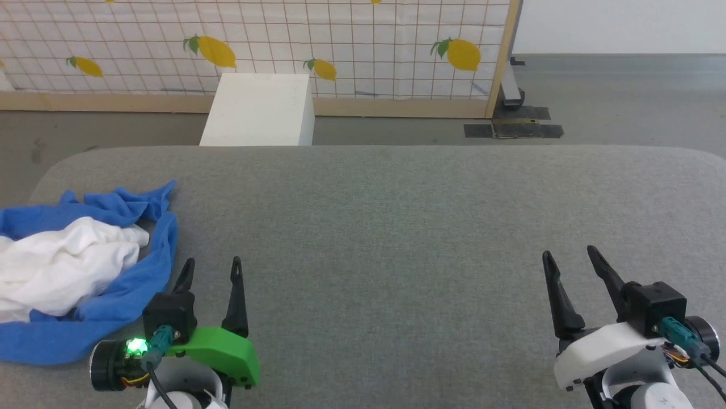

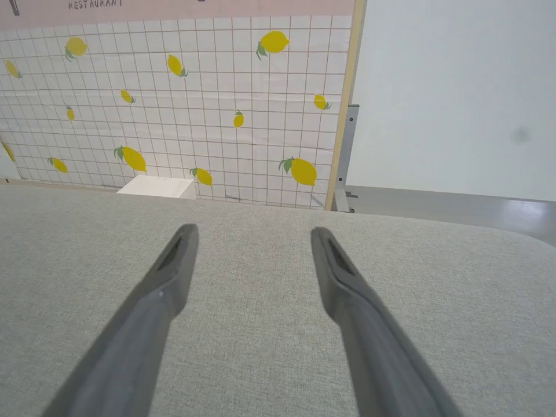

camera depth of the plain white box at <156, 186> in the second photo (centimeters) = 93
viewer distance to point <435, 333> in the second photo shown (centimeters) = 26
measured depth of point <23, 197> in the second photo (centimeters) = 43
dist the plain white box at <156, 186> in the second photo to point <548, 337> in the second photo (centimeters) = 94
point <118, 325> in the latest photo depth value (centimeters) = 6
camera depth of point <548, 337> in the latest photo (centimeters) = 27
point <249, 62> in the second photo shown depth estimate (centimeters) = 76
